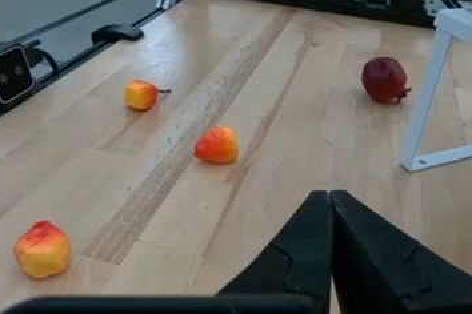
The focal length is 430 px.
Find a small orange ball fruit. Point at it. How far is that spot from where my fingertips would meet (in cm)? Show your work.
Where the fingertips would meet: at (326, 209), depth ≈ 10.9 cm
Small orange ball fruit: at (40, 250), depth ≈ 23.9 cm
Ahead = object depth - fingertip depth = 23.9 - 10.9 = 13.0 cm
Right of the fingertips ≈ -14.7 cm
Down from the fingertips ≈ 4.6 cm
Straight-line distance = √(ahead² + right² + down²) = √(13.0² + (-14.7)² + 4.6²) = 20.2 cm
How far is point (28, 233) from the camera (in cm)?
24.6
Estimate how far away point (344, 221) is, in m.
0.09
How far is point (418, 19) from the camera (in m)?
0.70
